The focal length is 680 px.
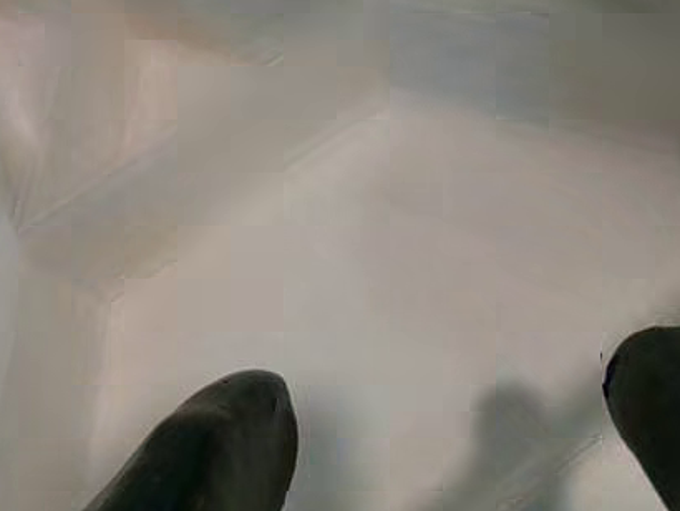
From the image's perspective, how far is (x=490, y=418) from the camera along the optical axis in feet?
0.500

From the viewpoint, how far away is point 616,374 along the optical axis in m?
0.094

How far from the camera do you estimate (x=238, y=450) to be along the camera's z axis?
0.076 metres

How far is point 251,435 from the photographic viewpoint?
0.081 metres

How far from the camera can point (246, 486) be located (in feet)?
0.252

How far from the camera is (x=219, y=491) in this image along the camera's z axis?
7.0cm

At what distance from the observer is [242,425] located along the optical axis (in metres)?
0.080

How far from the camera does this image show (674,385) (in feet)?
0.269

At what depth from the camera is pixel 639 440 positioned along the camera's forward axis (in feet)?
0.283
